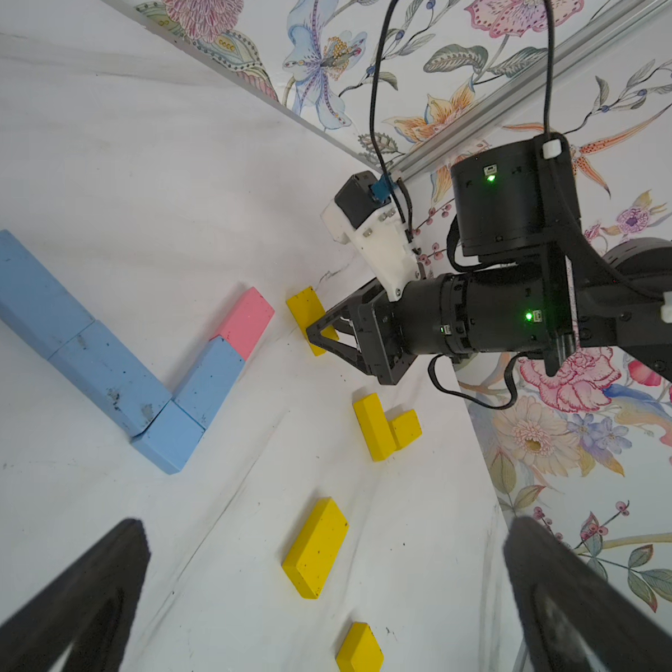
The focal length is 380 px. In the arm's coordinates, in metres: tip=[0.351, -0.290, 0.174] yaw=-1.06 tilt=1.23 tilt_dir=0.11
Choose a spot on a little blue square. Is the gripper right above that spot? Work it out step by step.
Little blue square: pixel (169, 437)
Going straight down, the gripper lands at: (84, 567)
Error right in the picture ≈ 0.020 m
Error up in the picture ≈ 0.063 m
Picture right, in the arm's axes = (cos(yaw), sin(yaw)) = (cos(-1.06), sin(-1.06)) = (0.489, -0.872)
Picture up, in the arm's axes = (-sin(yaw), cos(yaw)) = (0.872, 0.489)
Move = error right * picture right + error up * picture up = 0.020 * (0.489, -0.872) + 0.063 * (0.872, 0.489) = (0.065, 0.013) m
Target = tip + move = (0.351, -0.290) + (0.065, 0.013) = (0.416, -0.277) m
Length of the move = sqrt(0.065^2 + 0.013^2) = 0.066 m
Lined up (within 0.02 m)? 0.066 >= 0.02, so no
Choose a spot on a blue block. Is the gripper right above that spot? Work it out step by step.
Blue block: pixel (208, 372)
Going straight down, the gripper lands at: (84, 567)
Error right in the picture ≈ 0.037 m
Error up in the picture ≈ 0.109 m
Picture right, in the arm's axes = (cos(yaw), sin(yaw)) = (cos(-1.06), sin(-1.06)) = (0.489, -0.872)
Picture up, in the arm's axes = (-sin(yaw), cos(yaw)) = (0.872, 0.489)
Move = error right * picture right + error up * picture up = 0.037 * (0.489, -0.872) + 0.109 * (0.872, 0.489) = (0.113, 0.021) m
Target = tip + move = (0.351, -0.290) + (0.113, 0.021) = (0.464, -0.269) m
Length of the move = sqrt(0.113^2 + 0.021^2) = 0.115 m
Lined up (within 0.02 m)? 0.115 >= 0.02, so no
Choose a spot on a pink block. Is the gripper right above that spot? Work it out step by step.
Pink block: pixel (245, 322)
Going straight down, the gripper lands at: (84, 567)
Error right in the picture ≈ 0.059 m
Error up in the picture ≈ 0.159 m
Picture right, in the arm's axes = (cos(yaw), sin(yaw)) = (cos(-1.06), sin(-1.06)) = (0.489, -0.872)
Picture up, in the arm's axes = (-sin(yaw), cos(yaw)) = (0.872, 0.489)
Move = error right * picture right + error up * picture up = 0.059 * (0.489, -0.872) + 0.159 * (0.872, 0.489) = (0.167, 0.026) m
Target = tip + move = (0.351, -0.290) + (0.167, 0.026) = (0.518, -0.264) m
Length of the move = sqrt(0.167^2 + 0.026^2) = 0.169 m
Lined up (within 0.02 m)? 0.169 >= 0.02, so no
